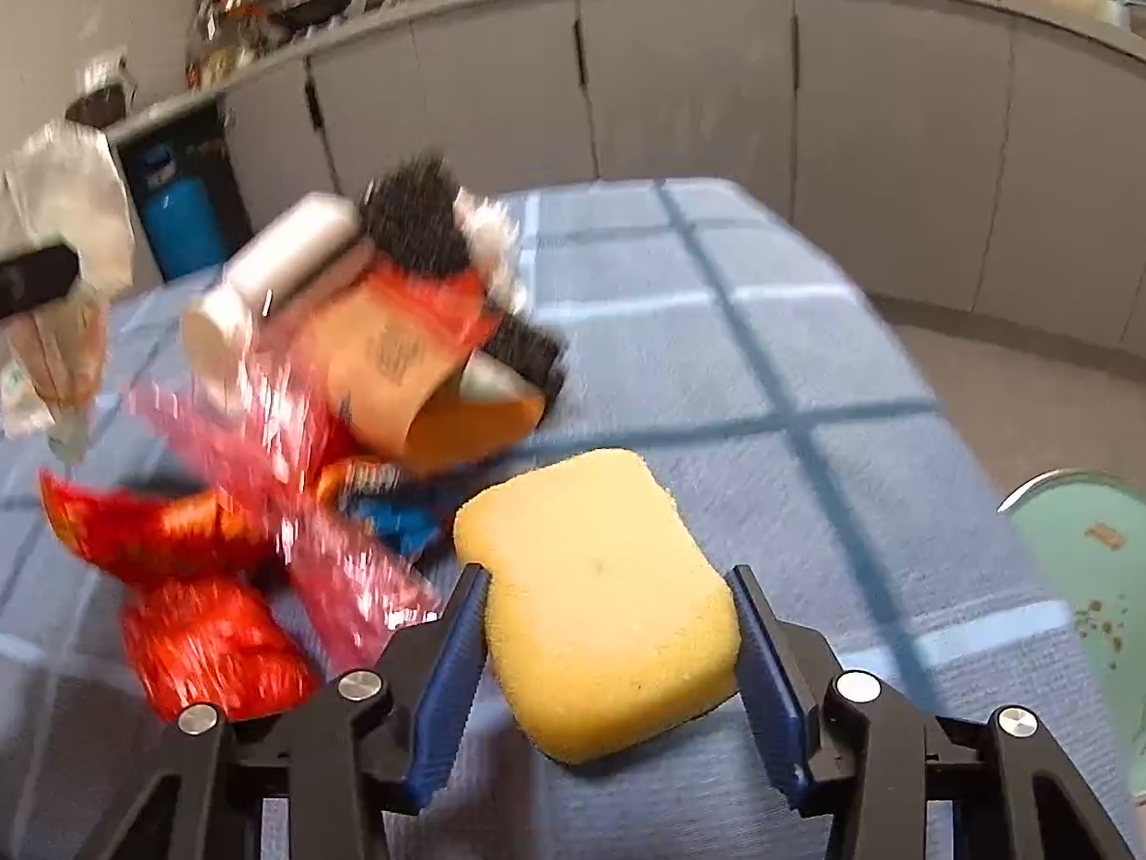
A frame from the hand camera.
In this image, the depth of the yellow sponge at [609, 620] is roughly 0.11 m.
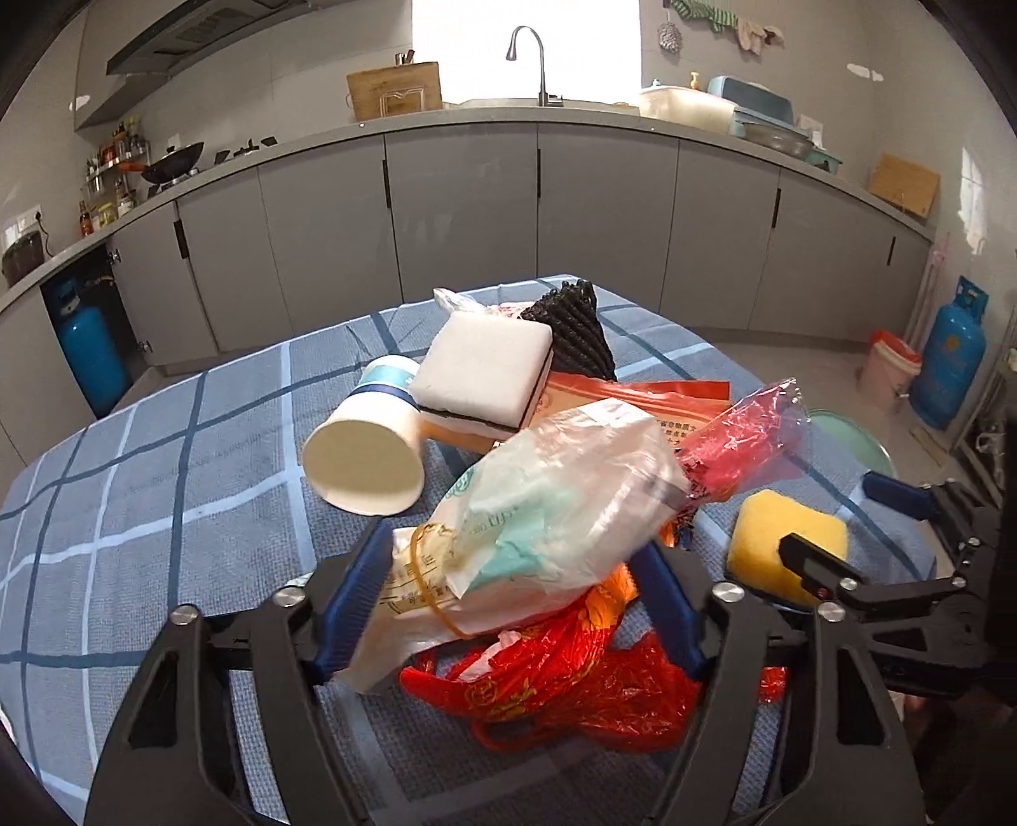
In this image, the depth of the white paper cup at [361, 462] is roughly 0.19 m.
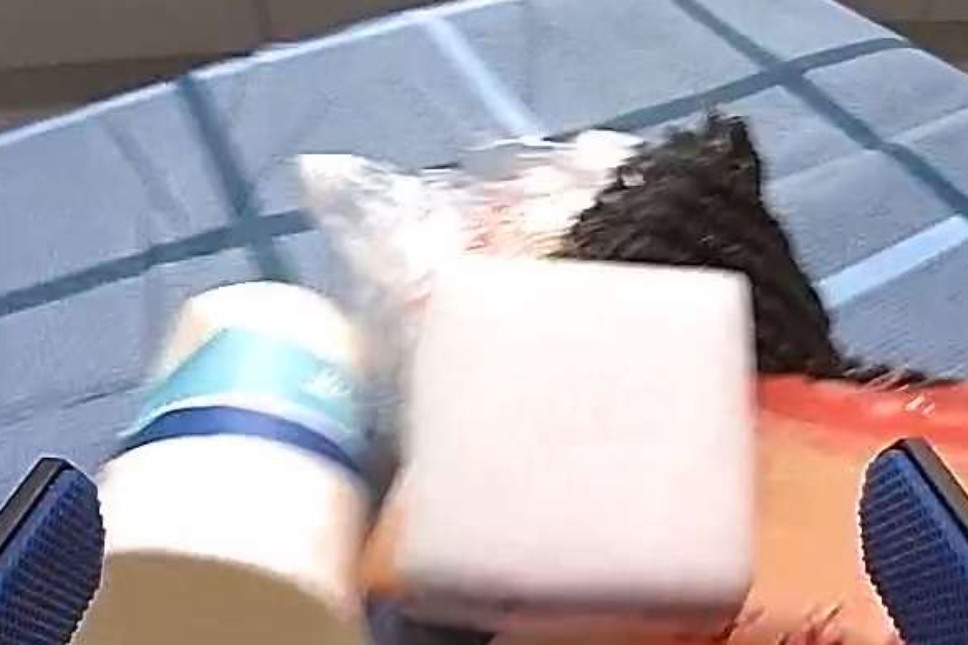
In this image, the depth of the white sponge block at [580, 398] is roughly 0.16 m.
